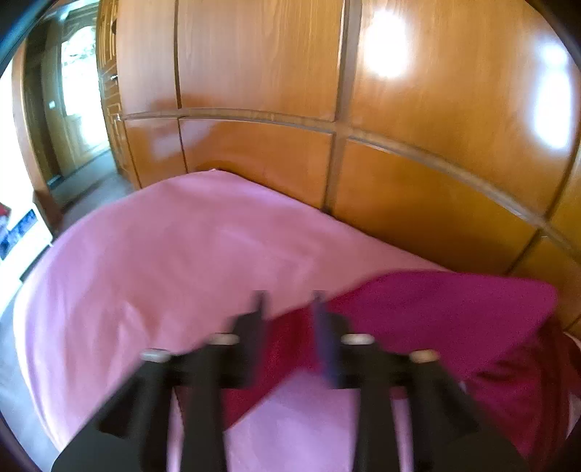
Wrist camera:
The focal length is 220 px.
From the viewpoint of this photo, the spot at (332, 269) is 26 centimeters away.
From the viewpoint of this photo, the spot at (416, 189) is 31 centimeters away.
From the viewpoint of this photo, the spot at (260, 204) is 35 centimeters away.
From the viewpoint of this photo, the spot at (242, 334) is 8 centimeters away.
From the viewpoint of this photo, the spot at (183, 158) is 54 centimeters away.
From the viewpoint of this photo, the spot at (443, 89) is 19 centimeters away.
